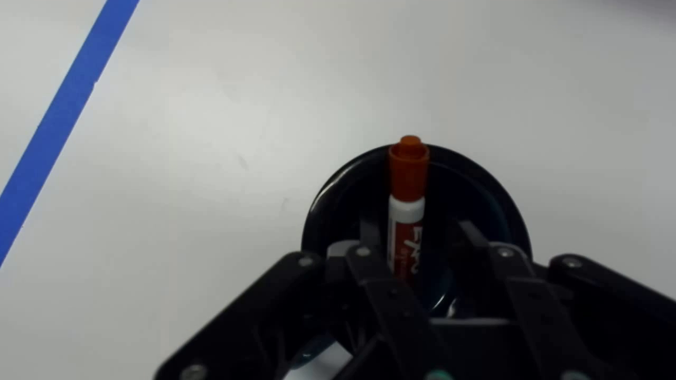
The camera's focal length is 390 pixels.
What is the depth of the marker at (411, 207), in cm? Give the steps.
True size ≈ 1.7 cm
Endpoints: (389, 207), (424, 208)
Size in the image = √((424 - 389)² + (208 - 207)²) = 35 px
Depth = focal length · true size / size in the image = 390 · 1.7 / 35 = 18.9 cm
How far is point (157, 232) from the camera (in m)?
0.267
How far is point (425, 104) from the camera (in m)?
0.293
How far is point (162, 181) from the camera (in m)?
0.276
